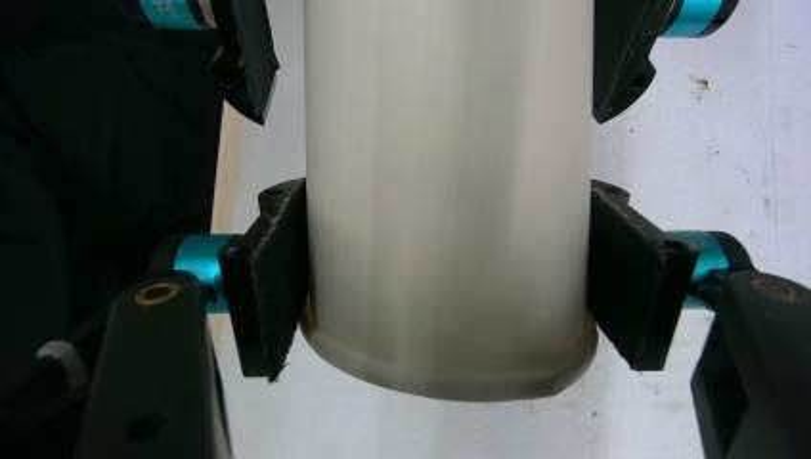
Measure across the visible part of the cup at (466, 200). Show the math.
Physical size ≈ 5.0 cm
Edge pixels: (308, 200), (588, 200)
Size in the image = 588 − 308 = 280 px
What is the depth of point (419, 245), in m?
0.07
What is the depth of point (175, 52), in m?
0.38
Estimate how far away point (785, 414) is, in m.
0.04
